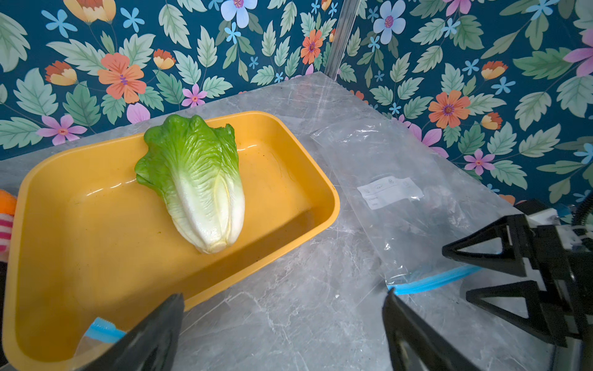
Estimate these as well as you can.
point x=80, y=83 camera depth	13.8 in
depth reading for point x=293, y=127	19.4 in
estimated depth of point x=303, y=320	10.4 in
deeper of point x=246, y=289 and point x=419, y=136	point x=419, y=136
